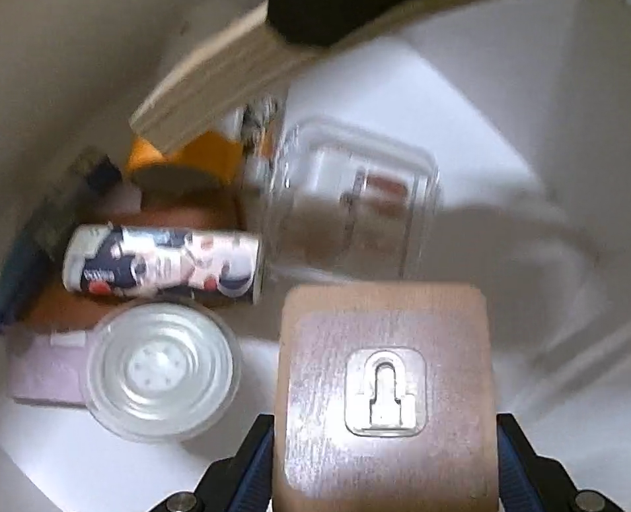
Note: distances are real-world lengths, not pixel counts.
The spot at column 219, row 439 and the spot at column 151, row 287 sit about 70 mm from each other.
The spot at column 151, row 197 sits 162 mm from the camera.
Measured from the camera, the spot at column 571, row 423 is 133 mm away.
